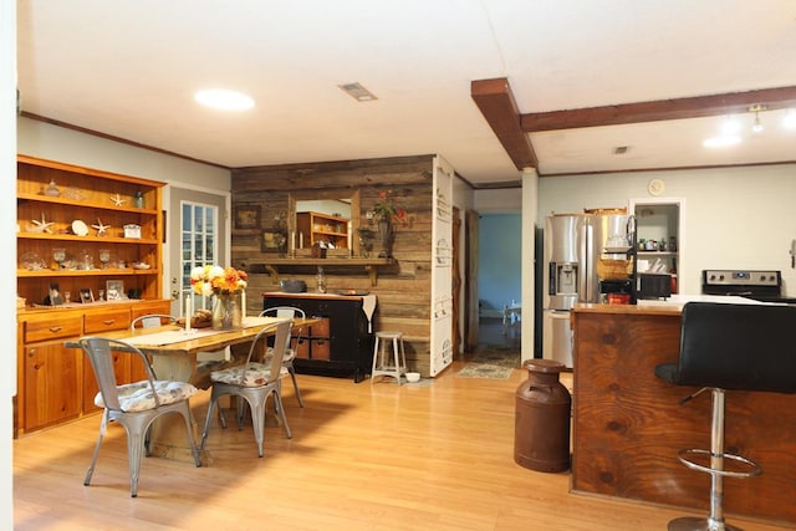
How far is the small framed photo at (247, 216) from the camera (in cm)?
616.8
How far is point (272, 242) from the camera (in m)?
6.02
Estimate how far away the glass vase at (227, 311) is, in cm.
372.1
